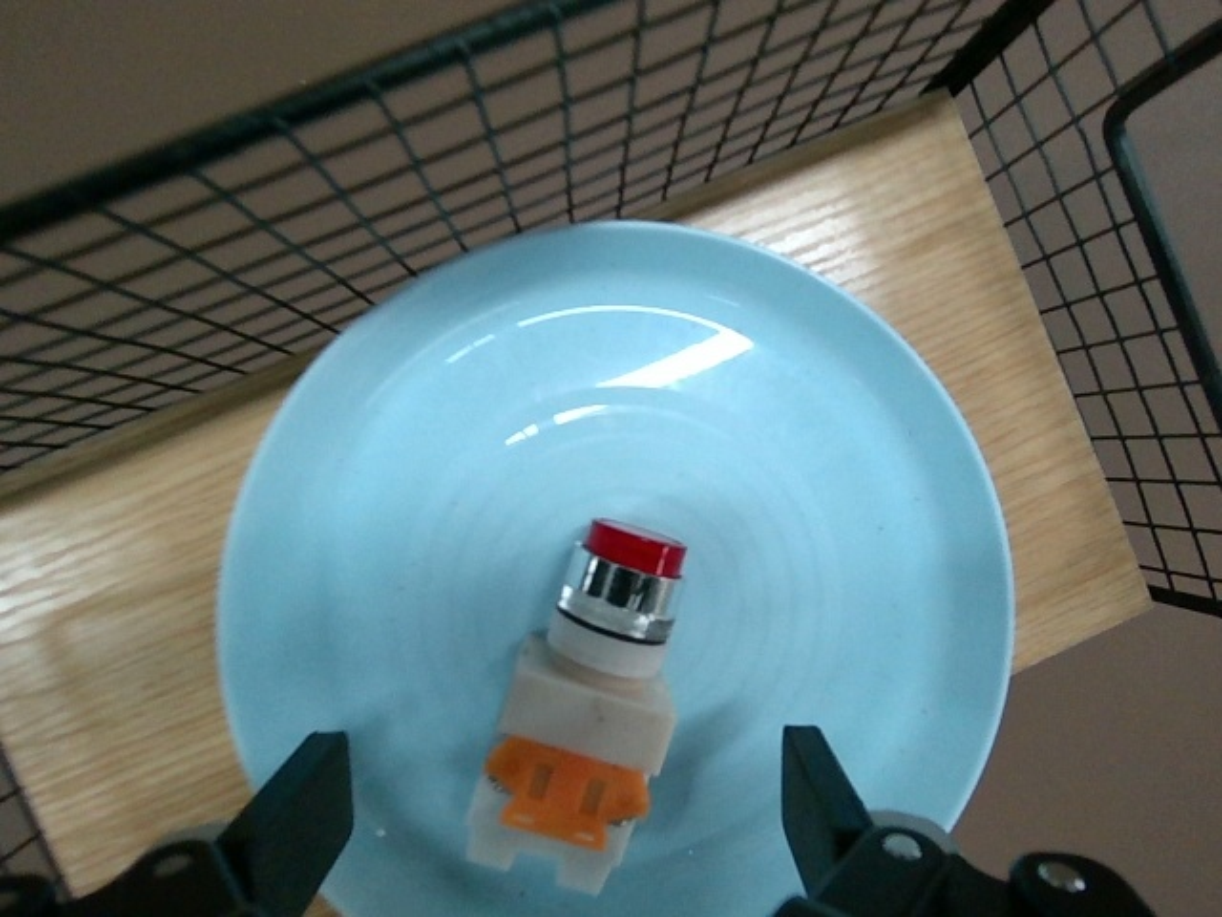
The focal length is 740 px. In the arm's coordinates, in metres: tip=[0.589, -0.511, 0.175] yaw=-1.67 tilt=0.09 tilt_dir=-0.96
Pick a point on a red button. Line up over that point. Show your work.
Red button: at (592, 698)
Spot straight below the gripper: (570, 735)
Offset right in the image ≈ 0.006 m
Offset up in the image ≈ 0.010 m
Image right, in the arm's axes = (cos(yaw), sin(yaw)) = (cos(-1.67), sin(-1.67)) = (-0.099, -0.995)
Image up, in the arm's axes = (-sin(yaw), cos(yaw)) = (0.995, -0.099)
Move = offset right · image right + offset up · image up = 0.006 · (-0.099, -0.995) + 0.010 · (0.995, -0.099) = (0.009, -0.007) m
New position = tip + move = (0.589, -0.511) + (0.009, -0.007) = (0.598, -0.518) m
Length of the move = √(0.009² + (-0.007)²) = 0.011 m
Lined up before moving (within 0.02 m)? 0.011 < 0.02, so yes
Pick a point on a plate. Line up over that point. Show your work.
Plate: at (800, 461)
Spot straight below the gripper: (570, 735)
Offset right in the image ≈ 0.063 m
Offset up in the image ≈ 0.063 m
Image right, in the arm's axes = (cos(yaw), sin(yaw)) = (cos(-1.67), sin(-1.67)) = (-0.099, -0.995)
Image up, in the arm's axes = (-sin(yaw), cos(yaw)) = (0.995, -0.099)
Move = offset right · image right + offset up · image up = 0.063 · (-0.099, -0.995) + 0.063 · (0.995, -0.099) = (0.056, -0.069) m
New position = tip + move = (0.589, -0.511) + (0.056, -0.069) = (0.645, -0.580) m
Length of the move = √(0.056² + (-0.069)²) = 0.089 m
Lined up before moving (within 0.02 m)? 0.089 ≥ 0.02, so no
